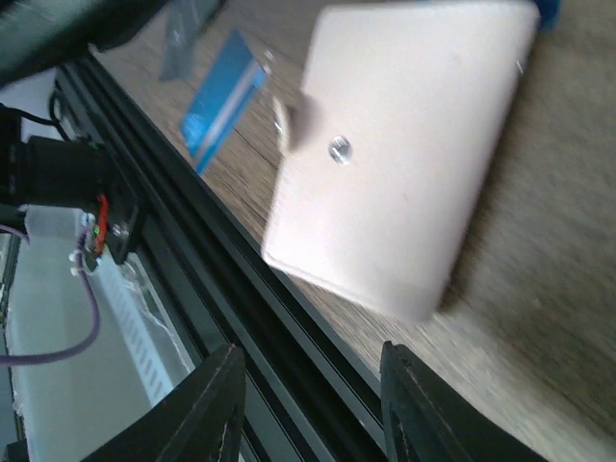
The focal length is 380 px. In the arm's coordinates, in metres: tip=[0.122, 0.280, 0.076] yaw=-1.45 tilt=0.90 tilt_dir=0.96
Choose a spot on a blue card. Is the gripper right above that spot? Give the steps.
Blue card: at (236, 76)
Going straight down, the gripper lands at: (312, 366)
Error right in the picture ≈ -0.118 m
Error up in the picture ≈ 0.146 m
Picture right, in the arm's axes = (cos(yaw), sin(yaw)) = (cos(-1.45), sin(-1.45)) = (0.121, -0.993)
Picture up, in the arm's axes = (-sin(yaw), cos(yaw)) = (0.993, 0.121)
Move = error right × picture right + error up × picture up = -0.118 × (0.121, -0.993) + 0.146 × (0.993, 0.121) = (0.131, 0.135) m
Target = tip + move = (0.122, 0.280) + (0.131, 0.135) = (0.253, 0.415) m
Distance to move = √(0.131² + 0.135²) = 0.188 m
Lined up (within 0.02 m)? 0.188 ≥ 0.02, so no
